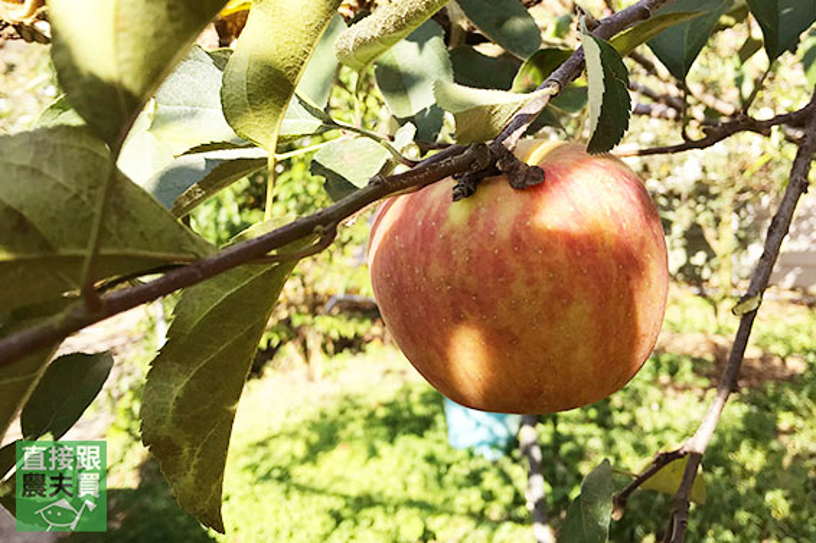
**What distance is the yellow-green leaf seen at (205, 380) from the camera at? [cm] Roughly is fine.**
27 cm.

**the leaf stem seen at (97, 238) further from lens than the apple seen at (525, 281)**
No.

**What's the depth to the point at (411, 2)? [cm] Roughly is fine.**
27 cm.

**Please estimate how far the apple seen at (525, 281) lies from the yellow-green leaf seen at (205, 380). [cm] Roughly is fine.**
10 cm.

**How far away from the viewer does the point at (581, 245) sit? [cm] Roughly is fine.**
32 cm.

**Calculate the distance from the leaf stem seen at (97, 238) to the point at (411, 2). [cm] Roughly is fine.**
10 cm.

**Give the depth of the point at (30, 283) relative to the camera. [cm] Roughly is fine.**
22 cm.

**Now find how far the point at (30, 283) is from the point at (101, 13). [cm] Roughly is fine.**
5 cm.

